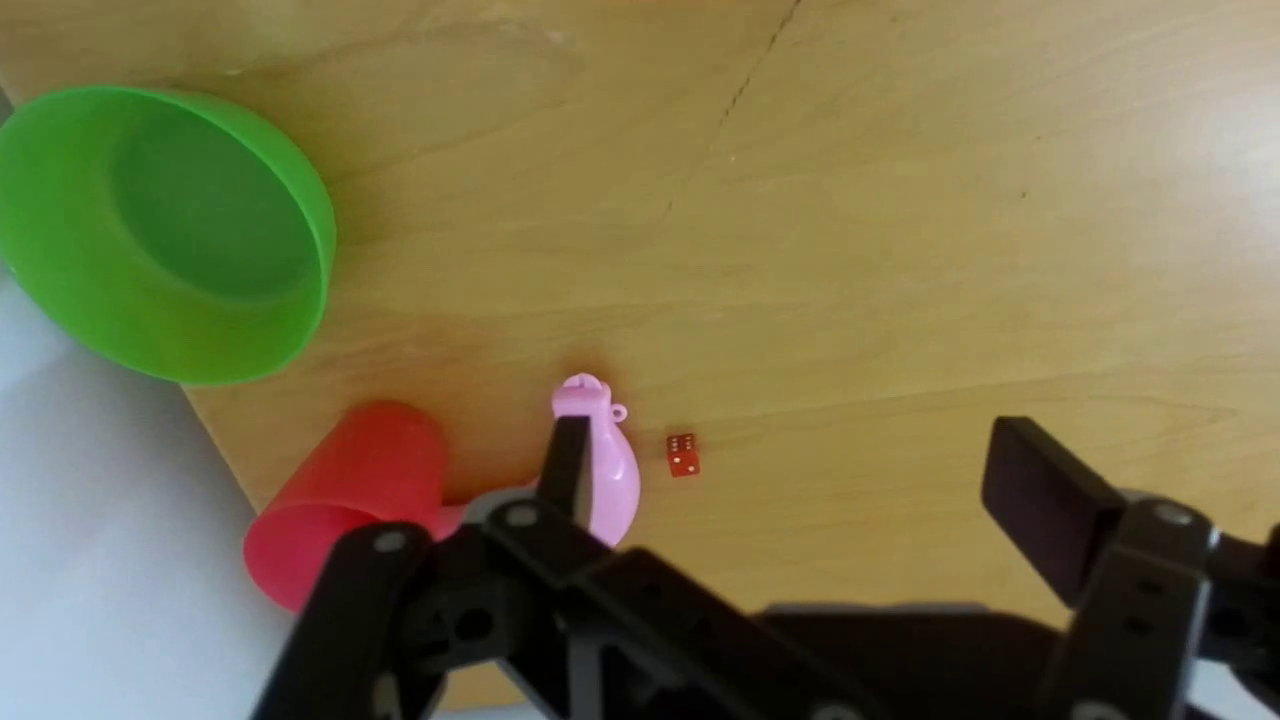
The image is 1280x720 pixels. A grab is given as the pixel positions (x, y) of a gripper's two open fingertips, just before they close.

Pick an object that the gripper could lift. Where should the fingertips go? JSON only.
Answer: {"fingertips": [[682, 424], [684, 477]]}

